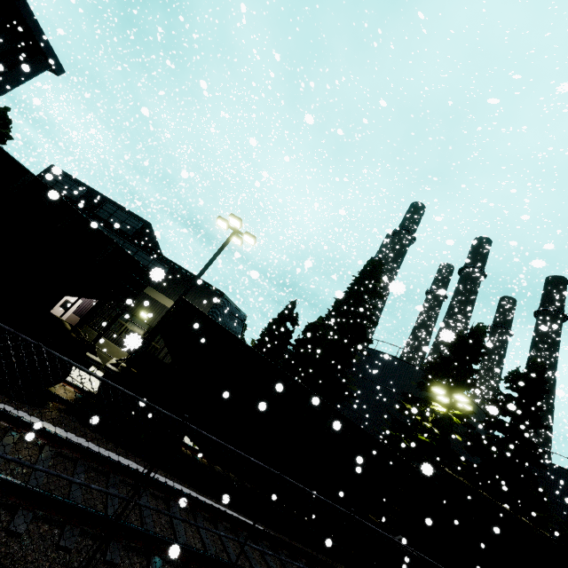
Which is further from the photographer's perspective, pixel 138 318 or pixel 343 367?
pixel 343 367

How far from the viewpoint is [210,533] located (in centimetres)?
654

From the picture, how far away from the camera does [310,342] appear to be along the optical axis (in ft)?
85.5

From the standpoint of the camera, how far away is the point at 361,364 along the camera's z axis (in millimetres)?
27891

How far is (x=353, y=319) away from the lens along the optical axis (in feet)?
78.0

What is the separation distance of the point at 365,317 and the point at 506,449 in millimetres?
12915

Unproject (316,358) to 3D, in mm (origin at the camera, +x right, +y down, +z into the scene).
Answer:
(2730, 6321, 23938)

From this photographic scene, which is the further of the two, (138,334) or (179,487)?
(138,334)

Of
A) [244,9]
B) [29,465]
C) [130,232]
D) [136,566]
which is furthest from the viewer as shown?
[130,232]

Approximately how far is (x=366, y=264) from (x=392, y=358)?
30.2 ft

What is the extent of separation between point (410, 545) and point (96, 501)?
13604mm

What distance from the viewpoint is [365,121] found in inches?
274

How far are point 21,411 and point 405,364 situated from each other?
26653 millimetres

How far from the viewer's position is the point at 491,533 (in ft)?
39.7

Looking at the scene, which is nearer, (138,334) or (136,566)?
(136,566)

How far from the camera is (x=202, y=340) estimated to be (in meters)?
8.13

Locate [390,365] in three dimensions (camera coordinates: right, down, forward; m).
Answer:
(10.04, 7.62, 26.66)

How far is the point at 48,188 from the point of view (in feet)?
23.3

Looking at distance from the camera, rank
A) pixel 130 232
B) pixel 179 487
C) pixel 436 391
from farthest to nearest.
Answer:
1. pixel 130 232
2. pixel 436 391
3. pixel 179 487

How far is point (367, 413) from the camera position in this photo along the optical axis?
24.9m

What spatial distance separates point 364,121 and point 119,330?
1745 cm

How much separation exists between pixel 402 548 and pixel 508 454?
7878 mm

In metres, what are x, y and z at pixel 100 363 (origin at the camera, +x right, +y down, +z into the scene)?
(-5.26, 2.28, 8.16)
